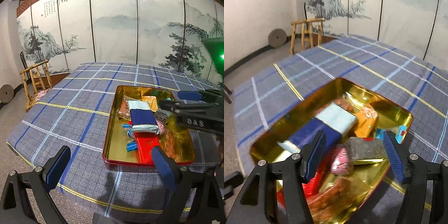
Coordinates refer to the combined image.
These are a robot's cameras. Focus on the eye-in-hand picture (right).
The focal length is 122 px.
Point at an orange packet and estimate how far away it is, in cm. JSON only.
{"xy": [366, 123], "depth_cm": 19.8}
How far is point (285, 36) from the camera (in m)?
2.29
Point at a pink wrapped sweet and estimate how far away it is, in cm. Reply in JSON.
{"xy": [340, 160], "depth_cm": 16.0}
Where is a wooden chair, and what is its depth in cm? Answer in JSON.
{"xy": [307, 32], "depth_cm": 111.9}
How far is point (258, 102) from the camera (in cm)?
26.0
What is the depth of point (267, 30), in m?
1.89
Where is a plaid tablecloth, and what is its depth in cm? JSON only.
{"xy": [432, 89], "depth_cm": 32.5}
